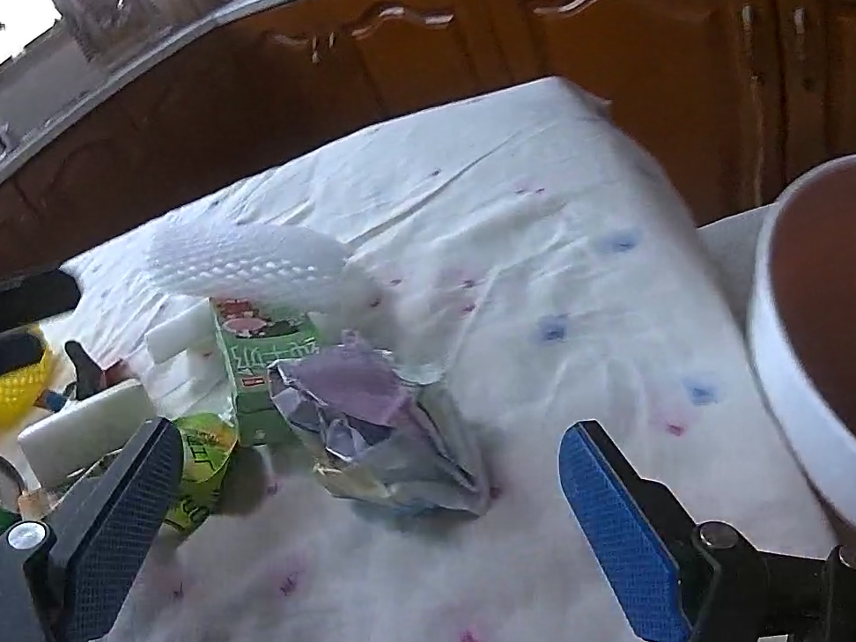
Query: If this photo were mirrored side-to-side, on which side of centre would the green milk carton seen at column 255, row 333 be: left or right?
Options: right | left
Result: right
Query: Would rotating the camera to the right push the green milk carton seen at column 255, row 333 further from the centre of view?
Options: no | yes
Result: yes
